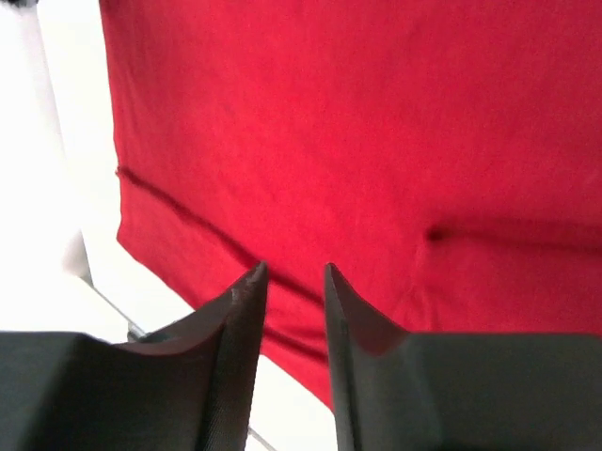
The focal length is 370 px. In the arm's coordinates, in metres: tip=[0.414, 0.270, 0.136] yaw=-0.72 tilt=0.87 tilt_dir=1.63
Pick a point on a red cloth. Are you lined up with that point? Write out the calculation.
Red cloth: pixel (376, 141)
Spot straight below the gripper: (415, 213)
Gap right in the picture ≈ -0.030 m
Gap up in the picture ≈ 0.043 m
Picture right, in the arm's axes = (cos(yaw), sin(yaw)) = (cos(-0.72), sin(-0.72)) = (0.752, -0.659)
Picture up, in the arm's axes = (-sin(yaw), cos(yaw)) = (0.659, 0.752)
Move = gap right × picture right + gap up × picture up = -0.030 × (0.752, -0.659) + 0.043 × (0.659, 0.752) = (0.006, 0.052) m
Goal = tip + move = (0.414, 0.270) + (0.006, 0.052) = (0.420, 0.322) m
Distance to move = √(0.006² + 0.052²) = 0.052 m
Lined up (within 0.02 m)? 0.052 ≥ 0.02, so no
